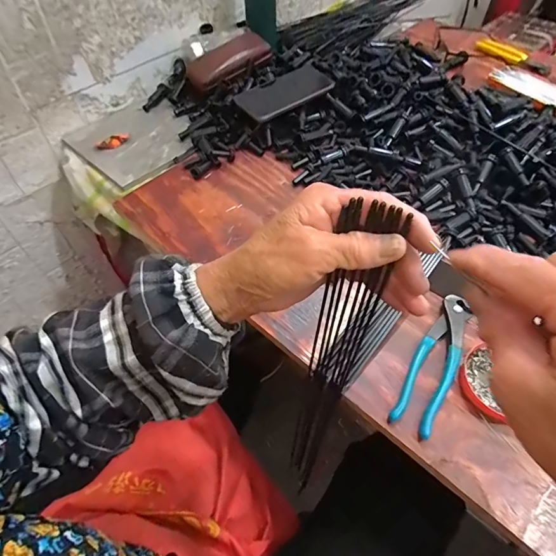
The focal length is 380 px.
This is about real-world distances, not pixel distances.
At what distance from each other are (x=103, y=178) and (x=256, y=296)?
1.639 ft

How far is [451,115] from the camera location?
624mm

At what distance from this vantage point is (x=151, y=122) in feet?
2.381

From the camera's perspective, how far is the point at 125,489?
0.458 metres

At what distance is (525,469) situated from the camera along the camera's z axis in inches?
13.25

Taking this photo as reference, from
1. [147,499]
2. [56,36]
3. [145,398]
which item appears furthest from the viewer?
[56,36]

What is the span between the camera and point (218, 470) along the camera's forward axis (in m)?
0.535

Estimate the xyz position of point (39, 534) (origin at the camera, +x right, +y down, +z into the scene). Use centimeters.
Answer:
(-13.7, 14.8, 21.7)

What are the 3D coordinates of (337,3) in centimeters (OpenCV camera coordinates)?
(16.3, -74.7, 102.5)

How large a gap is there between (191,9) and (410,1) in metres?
0.635

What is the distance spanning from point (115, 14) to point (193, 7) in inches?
6.59

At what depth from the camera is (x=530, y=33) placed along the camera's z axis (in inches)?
62.05

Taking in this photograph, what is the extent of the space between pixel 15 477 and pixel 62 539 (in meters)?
0.056

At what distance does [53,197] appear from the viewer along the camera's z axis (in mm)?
727

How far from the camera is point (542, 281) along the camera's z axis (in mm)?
151

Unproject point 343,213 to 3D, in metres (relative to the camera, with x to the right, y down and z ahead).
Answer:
(0.041, -0.040, 0.233)

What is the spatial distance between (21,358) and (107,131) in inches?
22.38

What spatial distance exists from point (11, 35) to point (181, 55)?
0.986 ft

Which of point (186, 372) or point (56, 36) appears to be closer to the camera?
point (186, 372)

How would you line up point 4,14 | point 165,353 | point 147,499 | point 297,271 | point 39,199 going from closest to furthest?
1. point 297,271
2. point 165,353
3. point 147,499
4. point 4,14
5. point 39,199

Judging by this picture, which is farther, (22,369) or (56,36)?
(56,36)

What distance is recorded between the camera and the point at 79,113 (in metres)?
0.681

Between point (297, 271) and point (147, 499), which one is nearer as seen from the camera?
point (297, 271)
